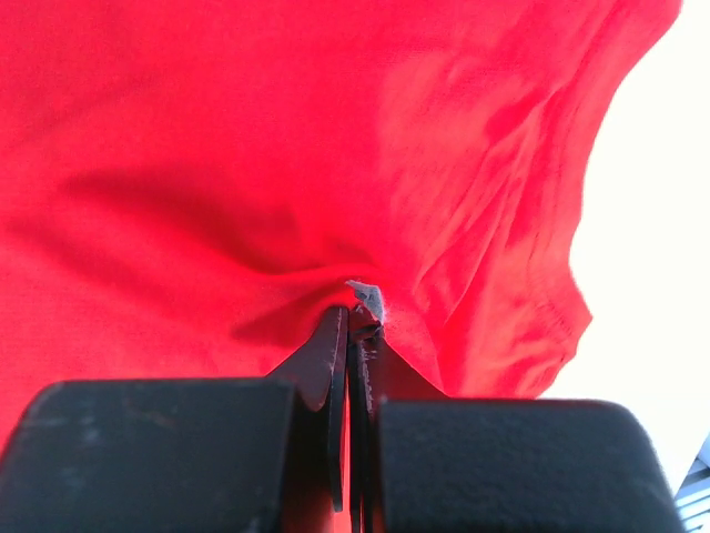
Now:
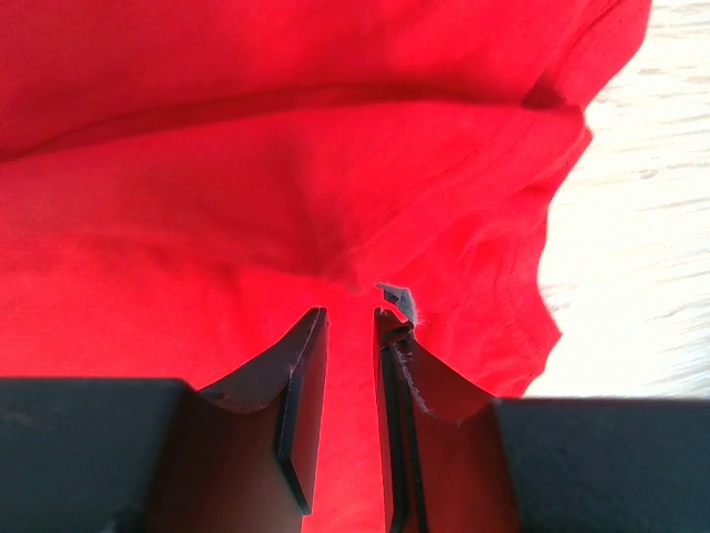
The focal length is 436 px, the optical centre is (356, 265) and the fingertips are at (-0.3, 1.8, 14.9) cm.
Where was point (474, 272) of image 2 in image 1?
[510, 246]
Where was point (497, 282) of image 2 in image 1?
[530, 261]
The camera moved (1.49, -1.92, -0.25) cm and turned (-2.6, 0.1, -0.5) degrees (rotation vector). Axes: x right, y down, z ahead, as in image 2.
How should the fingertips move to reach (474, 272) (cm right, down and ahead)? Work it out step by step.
Same point in image 1: (510, 246)
Lens distortion: small
Without the rotation = (510, 246) rotated by (2.6, -0.1, 0.5) degrees = (510, 227)
Shift in y = 227 - 272 = -45 px
Pixels from centre = 227 - 265 = -38 px
Depth = (focal length * move down - pixels from centre * move ahead) / shift = (436 * (-1.92) - (-38) * (-0.25)) / (-45) = (-837.12 - 9.5) / (-45) = -846.62 / (-45) = 18.8 cm
Right of the camera = (x - centre x) * depth / focal length = (474 - 356) * 18.8 / 436 = 5.1 cm
Down from the camera = (y - centre y) * depth / focal length = (272 - 265) * 18.8 / 436 = 0.3 cm
Offset = (right, down, depth) - fingertips = (5.1, 0.3, 18.8) - (-0.3, 1.8, 14.9) = (5.4, -1.5, 3.9) cm
Between the fingers? no
